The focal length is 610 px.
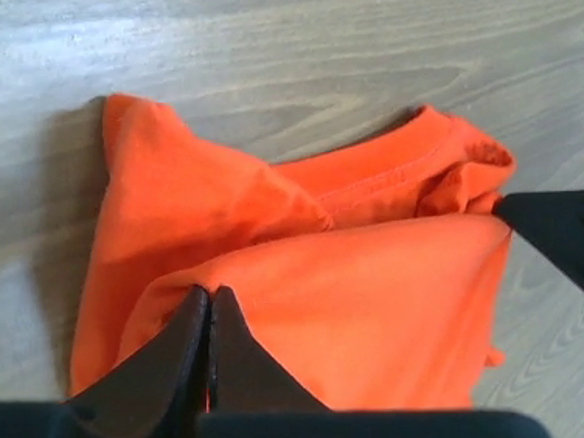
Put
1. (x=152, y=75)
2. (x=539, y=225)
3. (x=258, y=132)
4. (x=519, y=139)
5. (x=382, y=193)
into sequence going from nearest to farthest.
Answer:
1. (x=152, y=75)
2. (x=258, y=132)
3. (x=382, y=193)
4. (x=539, y=225)
5. (x=519, y=139)

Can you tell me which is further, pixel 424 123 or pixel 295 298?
pixel 424 123

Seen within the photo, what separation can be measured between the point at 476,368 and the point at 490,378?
0.082m

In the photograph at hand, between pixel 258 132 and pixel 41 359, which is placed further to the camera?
pixel 258 132

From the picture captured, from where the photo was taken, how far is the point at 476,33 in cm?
31.6

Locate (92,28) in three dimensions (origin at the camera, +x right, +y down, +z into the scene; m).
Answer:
(-0.058, -0.056, 0.173)

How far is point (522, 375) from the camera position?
0.414 meters

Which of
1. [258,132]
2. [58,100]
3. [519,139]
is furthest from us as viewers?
[519,139]

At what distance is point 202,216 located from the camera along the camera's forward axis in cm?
18.2

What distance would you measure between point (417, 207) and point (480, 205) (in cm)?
3.4

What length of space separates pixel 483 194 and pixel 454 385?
0.092 metres

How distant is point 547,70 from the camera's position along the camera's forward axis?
37.6cm

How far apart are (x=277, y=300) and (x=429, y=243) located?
0.085 metres

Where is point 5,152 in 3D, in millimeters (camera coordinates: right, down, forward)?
(-79, -18, 160)

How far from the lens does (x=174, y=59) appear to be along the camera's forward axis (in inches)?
7.64

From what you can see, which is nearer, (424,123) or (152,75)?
(152,75)

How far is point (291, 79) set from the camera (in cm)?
23.1

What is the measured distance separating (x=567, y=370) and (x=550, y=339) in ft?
0.163

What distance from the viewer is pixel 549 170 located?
397 mm

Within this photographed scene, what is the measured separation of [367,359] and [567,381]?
0.300 m

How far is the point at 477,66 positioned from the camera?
0.321 metres

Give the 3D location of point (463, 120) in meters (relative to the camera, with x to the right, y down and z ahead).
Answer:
(0.080, -0.047, 0.295)

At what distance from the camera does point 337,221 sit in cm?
25.0
